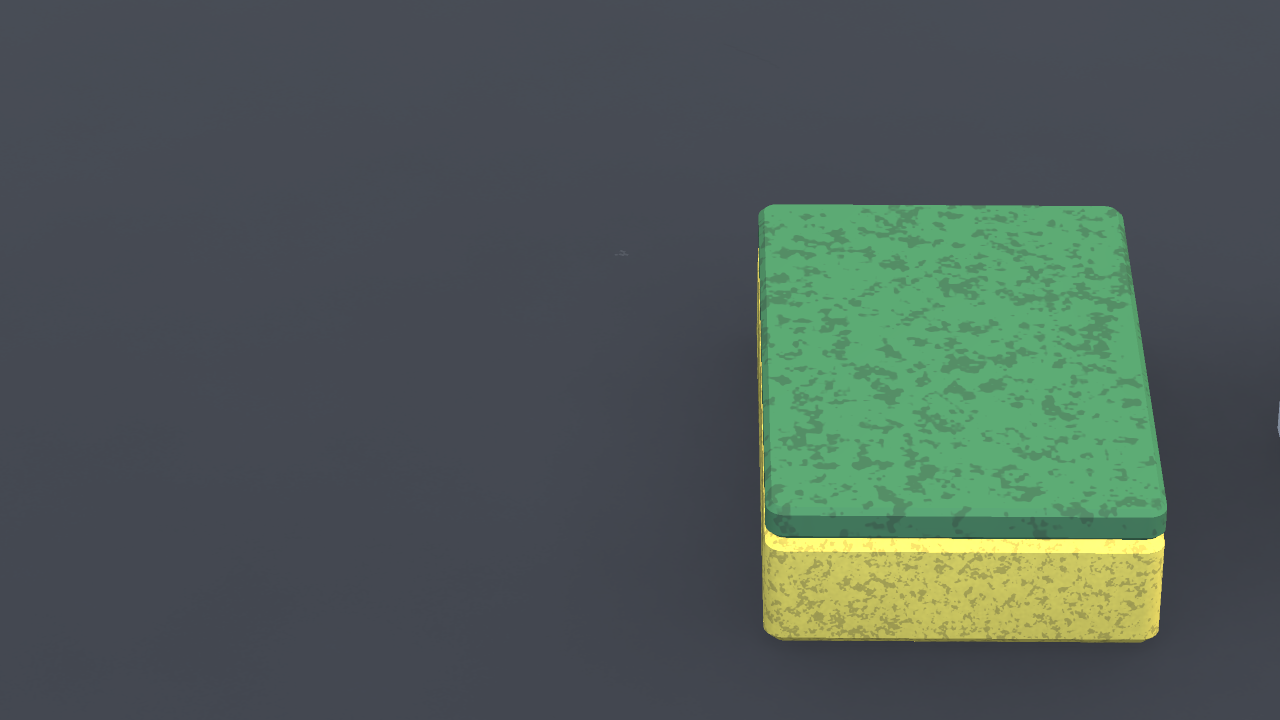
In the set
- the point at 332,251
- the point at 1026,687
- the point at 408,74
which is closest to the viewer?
the point at 1026,687

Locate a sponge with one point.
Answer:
(954, 426)

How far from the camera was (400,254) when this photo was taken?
89.8cm

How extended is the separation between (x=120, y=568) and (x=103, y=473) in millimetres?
30

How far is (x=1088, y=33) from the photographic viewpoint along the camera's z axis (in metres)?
0.974

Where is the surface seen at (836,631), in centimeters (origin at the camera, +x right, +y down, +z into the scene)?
(3.2, 4.5, 78.8)

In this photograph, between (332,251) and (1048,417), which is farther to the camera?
(332,251)

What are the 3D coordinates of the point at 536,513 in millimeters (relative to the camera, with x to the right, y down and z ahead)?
(-18, 26, 824)

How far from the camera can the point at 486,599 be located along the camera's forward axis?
0.801 meters

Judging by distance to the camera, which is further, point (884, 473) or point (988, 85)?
point (988, 85)

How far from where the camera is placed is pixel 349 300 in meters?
0.884

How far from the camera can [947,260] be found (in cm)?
84.3

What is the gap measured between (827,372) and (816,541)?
0.042 m

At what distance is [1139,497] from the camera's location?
2.555 feet

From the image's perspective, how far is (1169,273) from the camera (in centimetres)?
89.3

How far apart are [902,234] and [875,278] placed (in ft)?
0.053

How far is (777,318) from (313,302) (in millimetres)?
101

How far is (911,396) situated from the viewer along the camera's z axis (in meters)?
0.805
